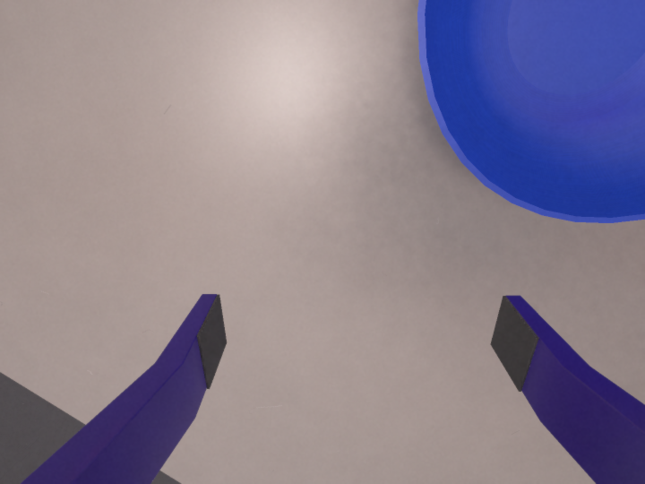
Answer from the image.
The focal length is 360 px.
For the bowl at x=543, y=100 versus the surface at x=588, y=417, closer to the camera is the surface at x=588, y=417.
The distance between the lens and the surface at x=503, y=138 is 20.1 cm.
Of the surface at x=571, y=26 and the surface at x=560, y=474, the more distant from the viewpoint is the surface at x=560, y=474.
